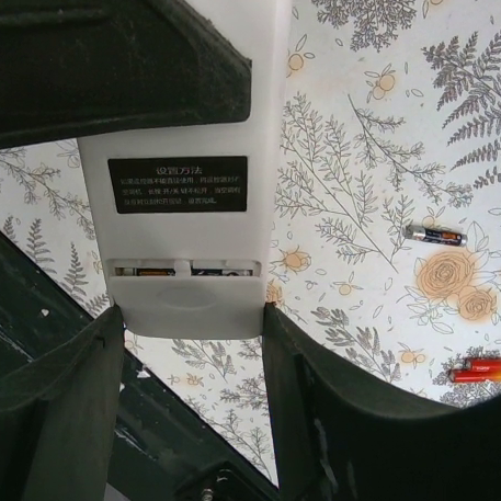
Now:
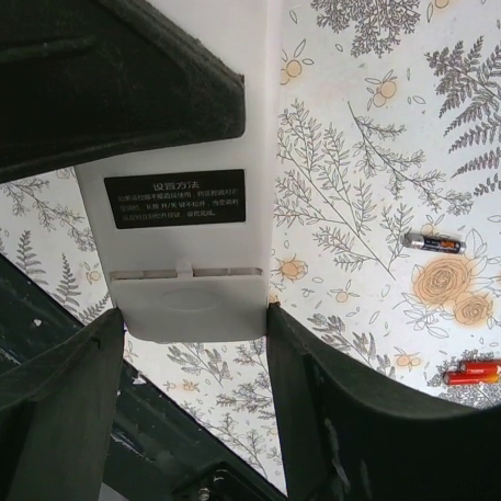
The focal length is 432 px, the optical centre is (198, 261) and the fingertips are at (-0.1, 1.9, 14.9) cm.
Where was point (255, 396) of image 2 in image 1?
[260, 392]
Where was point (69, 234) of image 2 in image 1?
[78, 222]
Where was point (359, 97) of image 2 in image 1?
[358, 89]
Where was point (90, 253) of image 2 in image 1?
[95, 241]
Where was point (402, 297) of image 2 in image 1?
[405, 291]
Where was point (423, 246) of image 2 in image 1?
[425, 237]
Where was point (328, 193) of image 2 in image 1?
[330, 184]
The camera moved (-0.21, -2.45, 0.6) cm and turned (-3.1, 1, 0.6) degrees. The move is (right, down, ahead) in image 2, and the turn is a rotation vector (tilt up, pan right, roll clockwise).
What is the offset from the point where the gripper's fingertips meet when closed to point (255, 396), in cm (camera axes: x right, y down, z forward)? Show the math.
Same point in image 1: (260, 392)
Lens distortion: small
With the camera's turn undone = (260, 392) rotated by (3.1, -1, -0.6) degrees = (253, 366)
Disparity in y = 366 - 396 = -30 px
Pixels from centre = 366 - 261 = 105 px
Depth = (focal length * move down - pixels from centre * move ahead) / disparity = (432 * (-2.45) - 105 * 0.6) / (-30) = (-1058.4 - 63) / (-30) = -1121.4 / (-30) = 37.4 cm
Right of the camera = (x - centre x) * depth / focal length = (255 - 198) * 37.4 / 432 = 4.9 cm
Down from the camera = (y - centre y) * depth / focal length = (396 - 261) * 37.4 / 432 = 11.7 cm
From the fingertips = (right, down, depth) - fingertips = (4.9, 11.7, 37.4) - (-0.1, 1.9, 14.9) = (5.0, 9.8, 22.5) cm
Between the fingers? no
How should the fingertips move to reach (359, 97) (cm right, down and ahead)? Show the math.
Same point in image 1: (358, 89)
Lens distortion: small
With the camera's turn undone = (358, 89) rotated by (3.1, -1, -0.6) degrees = (351, 61)
Disparity in y = 61 - 97 = -36 px
Pixels from centre = 61 - 261 = -200 px
Depth = (focal length * move down - pixels from centre * move ahead) / disparity = (432 * (-2.45) - (-200) * 0.6) / (-36) = (-1058.4 - (-120)) / (-36) = -938.4 / (-36) = 26.1 cm
Right of the camera = (x - centre x) * depth / focal length = (359 - 198) * 26.1 / 432 = 9.7 cm
Down from the camera = (y - centre y) * depth / focal length = (97 - 261) * 26.1 / 432 = -9.9 cm
From the fingertips = (right, down, depth) - fingertips = (9.7, -9.9, 26.1) - (-0.1, 1.9, 14.9) = (9.8, -11.8, 11.2) cm
Between the fingers? no
